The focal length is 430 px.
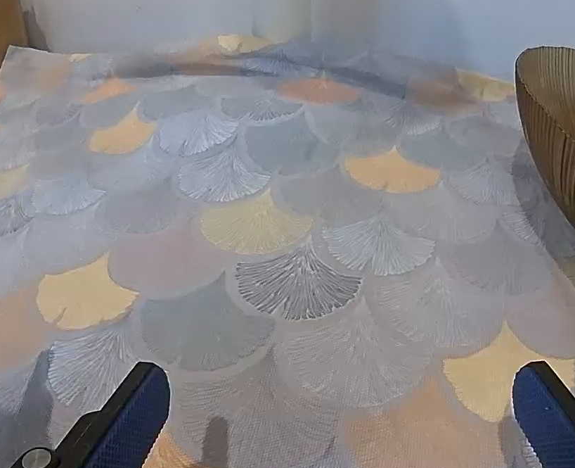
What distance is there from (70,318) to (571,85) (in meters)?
0.343

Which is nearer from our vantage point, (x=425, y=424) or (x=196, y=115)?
(x=425, y=424)

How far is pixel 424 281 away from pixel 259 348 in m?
0.081

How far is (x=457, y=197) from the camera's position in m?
0.235

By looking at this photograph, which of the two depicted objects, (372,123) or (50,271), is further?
(372,123)

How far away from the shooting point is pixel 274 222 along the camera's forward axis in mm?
223

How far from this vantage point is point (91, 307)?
0.184m

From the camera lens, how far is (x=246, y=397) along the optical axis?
15.1 cm

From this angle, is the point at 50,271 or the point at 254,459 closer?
the point at 254,459

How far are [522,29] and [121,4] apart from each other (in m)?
0.421

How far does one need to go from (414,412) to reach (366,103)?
0.716 ft

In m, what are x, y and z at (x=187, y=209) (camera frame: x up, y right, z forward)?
(0.013, -0.055, 0.233)

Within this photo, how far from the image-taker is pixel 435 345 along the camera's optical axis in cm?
16.4

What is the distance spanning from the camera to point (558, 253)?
196 millimetres

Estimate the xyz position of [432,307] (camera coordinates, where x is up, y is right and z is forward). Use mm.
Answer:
(-32, 62, 178)

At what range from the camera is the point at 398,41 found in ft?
1.230

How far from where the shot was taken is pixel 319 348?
6.56 inches
